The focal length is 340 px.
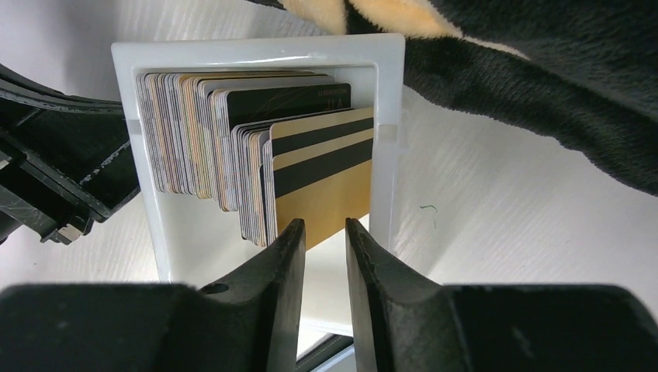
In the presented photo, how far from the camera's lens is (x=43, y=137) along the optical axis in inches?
6.66

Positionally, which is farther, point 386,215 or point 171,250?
point 171,250

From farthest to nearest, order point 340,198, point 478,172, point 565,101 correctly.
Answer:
point 478,172 > point 340,198 > point 565,101

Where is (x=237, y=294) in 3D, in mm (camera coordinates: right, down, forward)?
(-18, 22, 69)

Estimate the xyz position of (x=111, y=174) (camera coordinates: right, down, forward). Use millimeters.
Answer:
(-120, -7, 185)

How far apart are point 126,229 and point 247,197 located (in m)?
0.19

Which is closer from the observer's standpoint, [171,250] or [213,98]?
[213,98]

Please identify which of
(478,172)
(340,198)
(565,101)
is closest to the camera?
(565,101)

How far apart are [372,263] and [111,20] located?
0.772 ft

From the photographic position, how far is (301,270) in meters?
0.14

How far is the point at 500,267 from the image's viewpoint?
21.9 centimetres

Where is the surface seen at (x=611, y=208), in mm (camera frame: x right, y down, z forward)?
(165, 12, 193)

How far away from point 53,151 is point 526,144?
0.842 ft

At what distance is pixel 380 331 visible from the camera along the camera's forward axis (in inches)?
2.43

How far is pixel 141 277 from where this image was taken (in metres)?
0.29

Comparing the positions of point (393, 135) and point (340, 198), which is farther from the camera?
point (340, 198)

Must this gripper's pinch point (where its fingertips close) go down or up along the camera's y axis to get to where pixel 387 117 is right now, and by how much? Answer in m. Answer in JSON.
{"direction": "up", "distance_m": 0.043}

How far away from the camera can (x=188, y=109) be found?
5.43 inches

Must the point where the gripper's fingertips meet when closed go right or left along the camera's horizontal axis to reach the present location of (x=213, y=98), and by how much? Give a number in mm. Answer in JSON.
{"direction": "left", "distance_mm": 44}

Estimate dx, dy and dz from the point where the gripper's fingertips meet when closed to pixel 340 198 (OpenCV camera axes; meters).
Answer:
(0.008, -0.012, 0.014)

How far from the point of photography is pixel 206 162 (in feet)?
0.48

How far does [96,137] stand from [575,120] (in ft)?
0.74

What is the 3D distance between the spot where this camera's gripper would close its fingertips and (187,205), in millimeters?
80

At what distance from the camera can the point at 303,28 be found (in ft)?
0.63

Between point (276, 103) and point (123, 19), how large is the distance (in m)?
0.14

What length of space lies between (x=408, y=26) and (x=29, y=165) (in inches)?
7.39

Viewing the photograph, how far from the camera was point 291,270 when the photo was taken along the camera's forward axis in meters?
0.10
